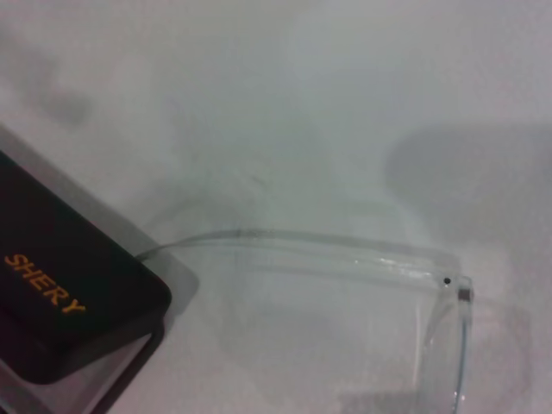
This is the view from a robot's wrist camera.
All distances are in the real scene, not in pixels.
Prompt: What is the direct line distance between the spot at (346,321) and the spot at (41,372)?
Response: 11.1 cm

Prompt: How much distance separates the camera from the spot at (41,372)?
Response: 15.8 cm

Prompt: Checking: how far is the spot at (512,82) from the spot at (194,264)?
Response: 16.1 cm

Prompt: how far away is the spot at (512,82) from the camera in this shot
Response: 23.4 cm

